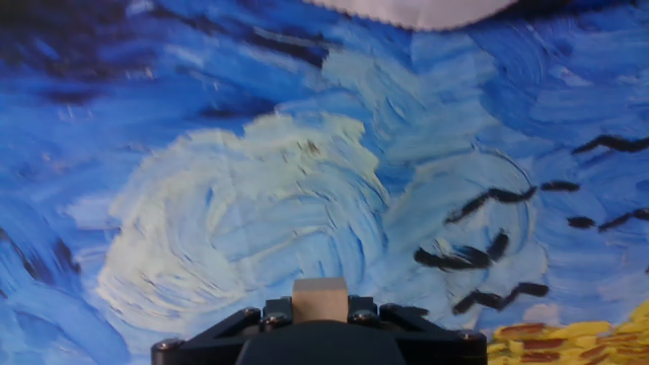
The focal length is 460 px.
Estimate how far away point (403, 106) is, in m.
0.334
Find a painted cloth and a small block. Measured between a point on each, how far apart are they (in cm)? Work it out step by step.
Painted cloth: pixel (233, 213), depth ≈ 33.9 cm
Small block: pixel (320, 299), depth ≈ 14.3 cm
Gap in the image plane ≈ 6.8 cm
Depth gap = 33.9 − 14.3 = 19.6 cm
Straight-line distance = √(gap in the image plane² + depth gap²) = √(6.8² + 19.6²) = 20.7 cm
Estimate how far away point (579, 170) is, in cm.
33.9
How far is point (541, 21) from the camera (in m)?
0.330
